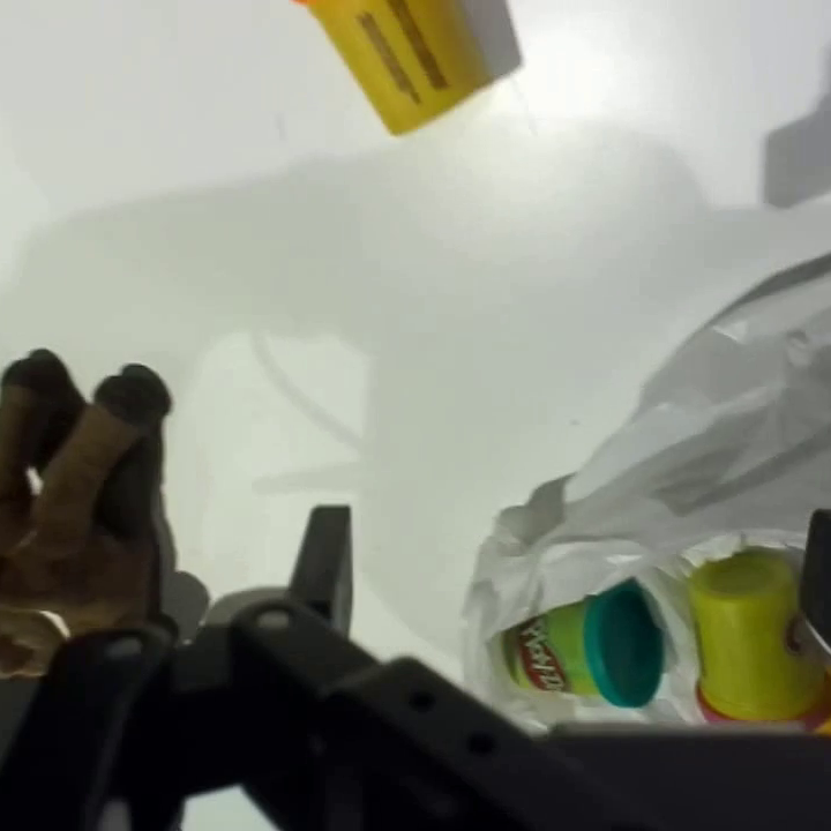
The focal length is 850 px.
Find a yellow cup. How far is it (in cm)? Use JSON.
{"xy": [404, 38], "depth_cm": 25.3}
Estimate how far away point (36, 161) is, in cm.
39.4
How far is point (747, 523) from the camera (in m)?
0.231
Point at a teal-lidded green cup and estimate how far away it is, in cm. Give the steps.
Pixel: (584, 650)
Endpoints: (521, 685), (664, 633)
Size in pixels = sqrt((664 - 521)^2 + (685 - 633)^2) = 152 px
Physical size ≈ 6.4 cm
Depth = focal length * physical size / size in pixels = 850 * 6.4 / 152 = 35.8 cm
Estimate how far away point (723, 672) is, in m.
0.315
